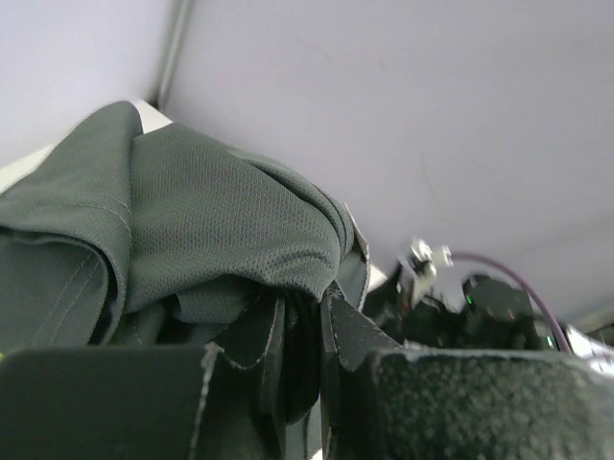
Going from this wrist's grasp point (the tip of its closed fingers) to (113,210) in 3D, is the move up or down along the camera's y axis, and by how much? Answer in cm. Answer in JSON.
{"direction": "up", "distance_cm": 2.6}

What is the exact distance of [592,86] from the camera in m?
0.533

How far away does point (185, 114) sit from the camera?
2.758 feet

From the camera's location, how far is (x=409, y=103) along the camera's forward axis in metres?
0.658

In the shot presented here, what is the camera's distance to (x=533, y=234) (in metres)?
0.710

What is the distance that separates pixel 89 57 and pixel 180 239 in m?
0.638

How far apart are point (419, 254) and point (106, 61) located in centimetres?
60.6

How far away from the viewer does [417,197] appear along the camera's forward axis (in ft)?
2.496

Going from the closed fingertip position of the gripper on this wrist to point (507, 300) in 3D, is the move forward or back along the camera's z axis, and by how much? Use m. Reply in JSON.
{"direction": "forward", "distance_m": 0.249}

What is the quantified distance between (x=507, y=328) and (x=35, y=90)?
695 millimetres

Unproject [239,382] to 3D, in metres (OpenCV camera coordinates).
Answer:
(-0.008, 0.018, 0.046)

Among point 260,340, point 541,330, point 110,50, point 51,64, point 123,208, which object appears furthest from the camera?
point 110,50

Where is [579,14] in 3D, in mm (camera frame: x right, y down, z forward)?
(371, -300, 499)

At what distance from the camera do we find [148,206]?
0.413ft

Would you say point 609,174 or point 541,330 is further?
point 609,174

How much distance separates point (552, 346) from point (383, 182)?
1.466ft

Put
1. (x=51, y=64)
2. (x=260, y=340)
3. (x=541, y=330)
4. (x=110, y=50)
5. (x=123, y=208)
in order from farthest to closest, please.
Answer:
(x=110, y=50) → (x=51, y=64) → (x=541, y=330) → (x=123, y=208) → (x=260, y=340)

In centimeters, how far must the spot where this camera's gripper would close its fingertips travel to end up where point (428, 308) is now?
33.7

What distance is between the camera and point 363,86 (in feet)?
2.205

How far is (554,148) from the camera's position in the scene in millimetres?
603

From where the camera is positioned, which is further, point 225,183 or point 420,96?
point 420,96

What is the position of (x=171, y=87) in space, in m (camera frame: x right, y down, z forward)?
(-0.291, -0.325, 0.815)

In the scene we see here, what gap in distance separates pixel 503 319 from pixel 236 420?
405 mm

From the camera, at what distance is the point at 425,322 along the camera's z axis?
0.446 m

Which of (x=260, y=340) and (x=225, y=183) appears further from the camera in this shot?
(x=225, y=183)

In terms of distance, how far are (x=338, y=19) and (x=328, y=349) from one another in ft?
2.200

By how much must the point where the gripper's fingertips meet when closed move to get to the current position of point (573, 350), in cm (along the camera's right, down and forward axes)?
(32.1, 11.8, 29.1)
